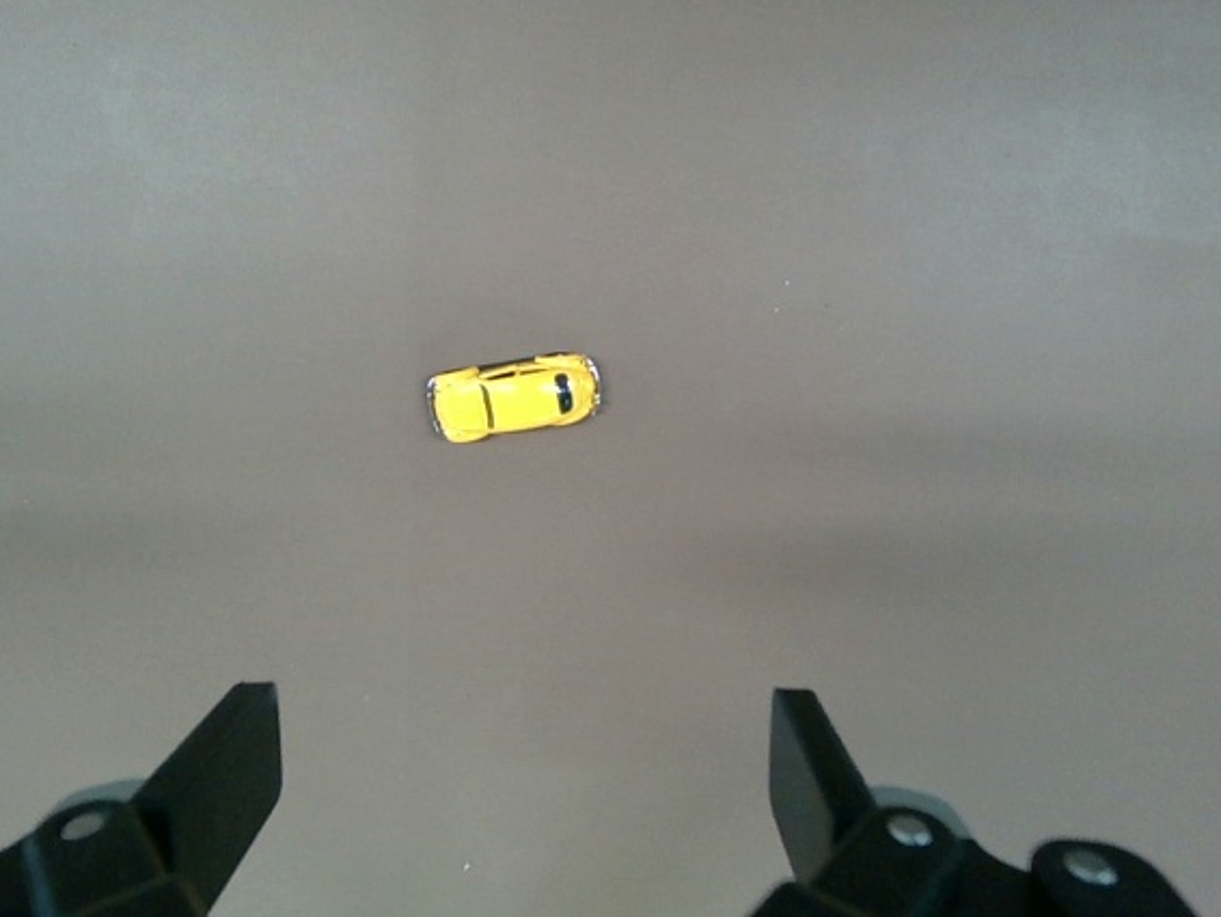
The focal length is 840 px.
> For my lab report, what is the width of the yellow beetle car at column 551, row 389 (centimeters)?
4.7 cm
> From the camera, how far is the yellow beetle car at column 551, row 389 (centimeters)?
53.2 cm
> I need the length of the yellow beetle car at column 551, row 389. Measure in centimeters.
11.3 cm
